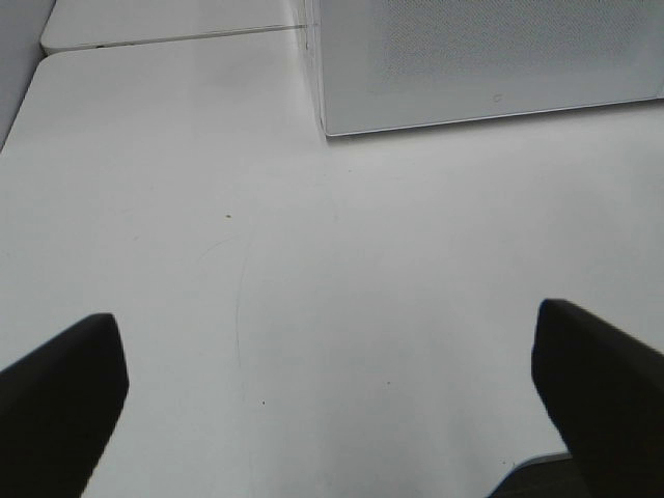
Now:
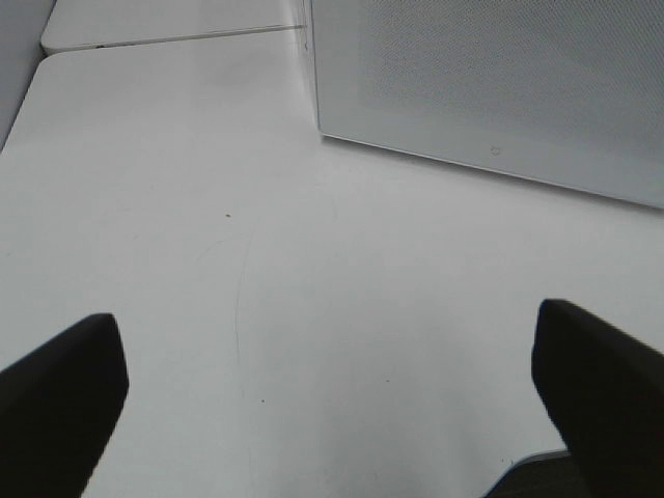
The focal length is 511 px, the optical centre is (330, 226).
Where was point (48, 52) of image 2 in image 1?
[47, 52]
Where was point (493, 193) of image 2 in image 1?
[494, 193]
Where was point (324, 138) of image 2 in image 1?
[328, 138]
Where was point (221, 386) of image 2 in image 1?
[221, 387]
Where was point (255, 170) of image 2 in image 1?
[255, 170]
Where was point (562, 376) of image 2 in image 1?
on the gripper
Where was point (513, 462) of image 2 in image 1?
[514, 464]
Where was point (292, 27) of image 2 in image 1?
[292, 27]
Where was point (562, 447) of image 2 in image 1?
[564, 449]
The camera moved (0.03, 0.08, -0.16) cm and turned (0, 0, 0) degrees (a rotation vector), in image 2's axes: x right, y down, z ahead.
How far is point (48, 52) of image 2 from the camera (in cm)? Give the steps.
Same point in image 1: (47, 52)
Lens distortion: small
With the camera's turn undone = (47, 52) rotated by (0, 0, 0) degrees = (47, 52)
Shift in x = 47 − 48 = -1 px, too small to triangulate
Estimated depth ≈ 69.1 cm
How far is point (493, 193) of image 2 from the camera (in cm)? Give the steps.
Same point in image 1: (494, 193)
Lens distortion: small
With the camera's turn undone = (494, 193) rotated by (0, 0, 0) degrees = (494, 193)
Shift in x = 494 − 493 = 1 px, too small to triangulate
Estimated depth ≈ 47.1 cm
